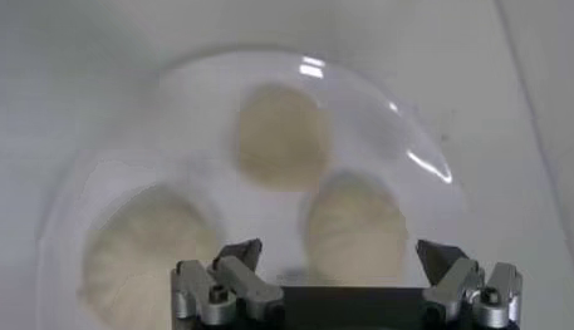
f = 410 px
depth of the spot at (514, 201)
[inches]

Approximately 14.3 in.

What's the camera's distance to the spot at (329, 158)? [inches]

I'd estimate 13.0 in.

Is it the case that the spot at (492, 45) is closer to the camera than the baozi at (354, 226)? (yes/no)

no

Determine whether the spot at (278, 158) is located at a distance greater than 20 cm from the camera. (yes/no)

yes

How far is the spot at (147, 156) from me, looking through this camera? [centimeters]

It's 29.6 cm away.

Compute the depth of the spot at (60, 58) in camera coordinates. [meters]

Approximately 0.305 m.

